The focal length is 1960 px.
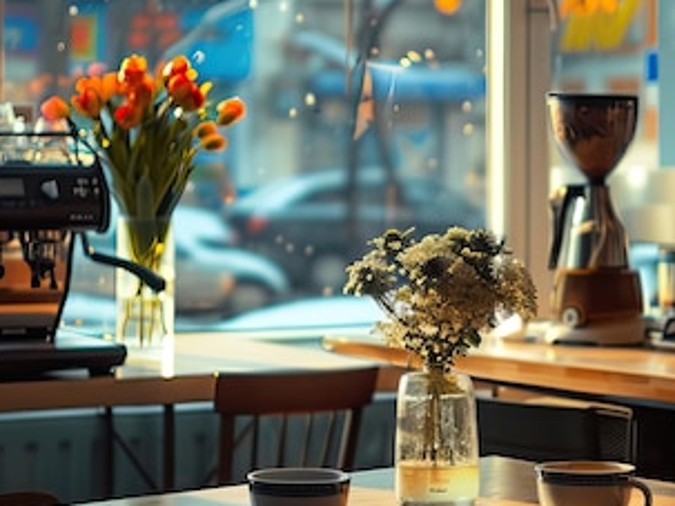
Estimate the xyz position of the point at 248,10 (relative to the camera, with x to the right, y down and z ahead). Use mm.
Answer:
(-193, -526, 4241)

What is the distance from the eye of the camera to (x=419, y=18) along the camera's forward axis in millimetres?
4451

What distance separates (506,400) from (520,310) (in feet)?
4.14

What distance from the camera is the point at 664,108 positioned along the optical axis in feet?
15.9

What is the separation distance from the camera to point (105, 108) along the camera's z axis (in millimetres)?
3844

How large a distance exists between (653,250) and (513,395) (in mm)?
1270

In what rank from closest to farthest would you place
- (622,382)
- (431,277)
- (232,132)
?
(431,277), (622,382), (232,132)

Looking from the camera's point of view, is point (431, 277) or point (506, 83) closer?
point (431, 277)

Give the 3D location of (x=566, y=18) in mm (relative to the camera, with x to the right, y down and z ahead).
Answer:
(545, -556, 4634)

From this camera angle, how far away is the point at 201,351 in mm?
3877

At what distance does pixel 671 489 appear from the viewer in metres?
2.47

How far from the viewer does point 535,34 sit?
14.9ft

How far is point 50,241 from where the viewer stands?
3.55m

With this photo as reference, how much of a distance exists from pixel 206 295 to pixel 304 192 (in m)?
0.32

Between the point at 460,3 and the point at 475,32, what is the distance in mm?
78

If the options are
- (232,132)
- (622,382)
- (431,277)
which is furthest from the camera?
(232,132)

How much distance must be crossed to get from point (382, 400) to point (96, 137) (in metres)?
0.98

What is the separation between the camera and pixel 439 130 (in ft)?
14.8

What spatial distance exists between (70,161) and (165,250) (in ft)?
0.97

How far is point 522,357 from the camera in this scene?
141 inches

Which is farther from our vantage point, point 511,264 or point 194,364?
point 194,364

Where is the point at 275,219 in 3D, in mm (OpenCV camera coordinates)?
(-136, -73, 4293)
